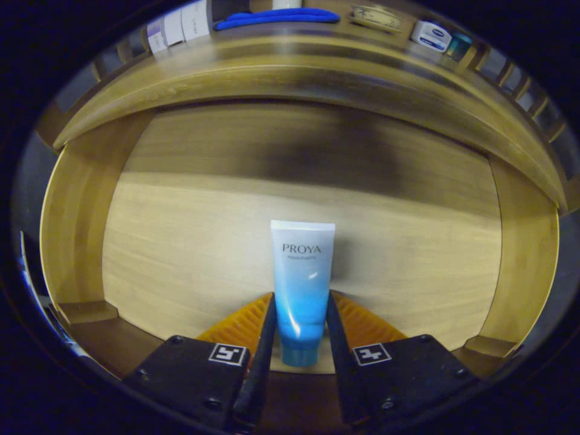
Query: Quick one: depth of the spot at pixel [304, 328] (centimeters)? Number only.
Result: 10.2
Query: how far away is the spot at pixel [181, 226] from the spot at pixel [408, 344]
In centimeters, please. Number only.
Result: 18.8
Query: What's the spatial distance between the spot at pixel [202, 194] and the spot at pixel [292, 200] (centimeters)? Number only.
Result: 8.1
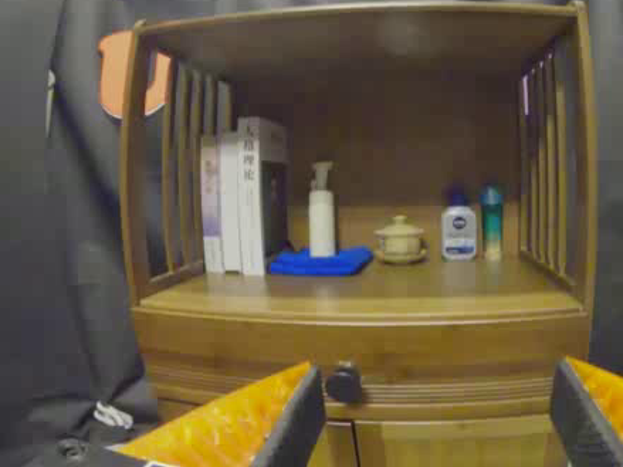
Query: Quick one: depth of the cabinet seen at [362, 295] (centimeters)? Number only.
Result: 58.4
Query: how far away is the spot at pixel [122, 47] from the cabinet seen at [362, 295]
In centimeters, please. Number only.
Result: 117.8
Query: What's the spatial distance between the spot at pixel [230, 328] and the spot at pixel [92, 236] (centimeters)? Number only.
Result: 100.2
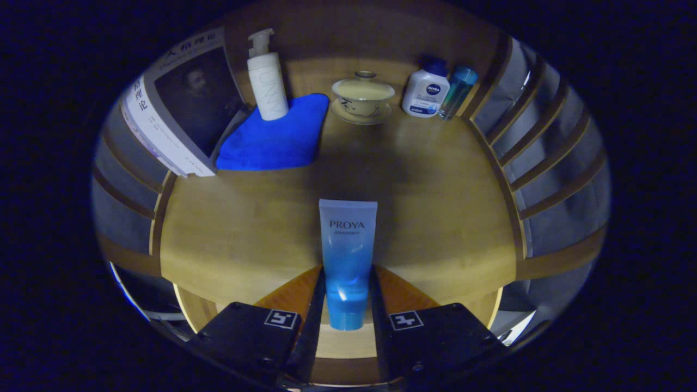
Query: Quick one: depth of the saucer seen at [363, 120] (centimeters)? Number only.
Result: 22.7
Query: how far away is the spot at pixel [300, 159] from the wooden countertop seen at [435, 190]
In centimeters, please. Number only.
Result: 17.3
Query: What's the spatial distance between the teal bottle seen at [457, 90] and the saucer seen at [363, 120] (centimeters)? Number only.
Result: 18.2
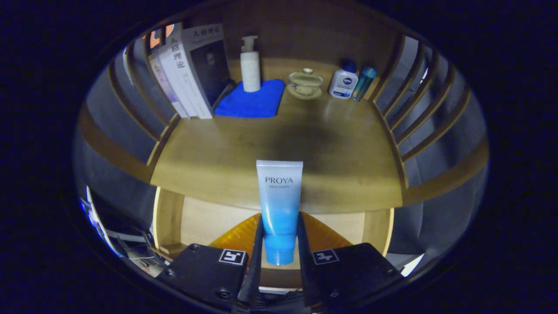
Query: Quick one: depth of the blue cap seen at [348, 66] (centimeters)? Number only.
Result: 23.4
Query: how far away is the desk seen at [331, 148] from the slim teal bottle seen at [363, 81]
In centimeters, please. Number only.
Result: 25.0
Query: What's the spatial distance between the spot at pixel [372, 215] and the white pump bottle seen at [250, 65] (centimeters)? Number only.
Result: 50.1
